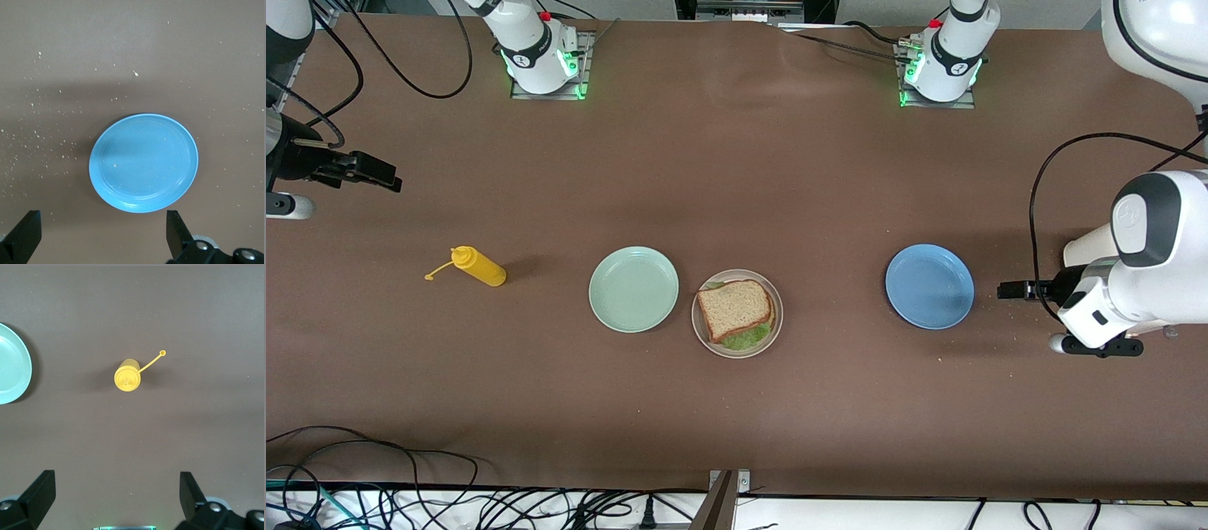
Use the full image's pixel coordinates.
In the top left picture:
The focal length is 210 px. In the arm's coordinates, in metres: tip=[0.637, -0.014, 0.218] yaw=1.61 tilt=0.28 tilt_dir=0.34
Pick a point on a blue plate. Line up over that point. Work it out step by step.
Blue plate: pixel (143, 163)
Going straight down, the gripper lands at: (100, 125)
Gap right in the picture ≈ 0.078 m
Gap up in the picture ≈ -0.075 m
Picture right, in the arm's axes = (cos(yaw), sin(yaw)) = (cos(1.61), sin(1.61)) = (-0.039, 0.999)
Picture up, in the arm's axes = (-sin(yaw), cos(yaw)) = (-0.999, -0.039)
Move = gap right × picture right + gap up × picture up = 0.078 × (-0.039, 0.999) + (-0.075) × (-0.999, -0.039) = (0.072, 0.081) m
New position = tip + move = (0.637, -0.014) + (0.072, 0.081) = (0.709, 0.067) m
Length of the move = √(0.072² + 0.081²) = 0.108 m
Lined up already (within 0.02 m)? 0.108 ≥ 0.02, so no
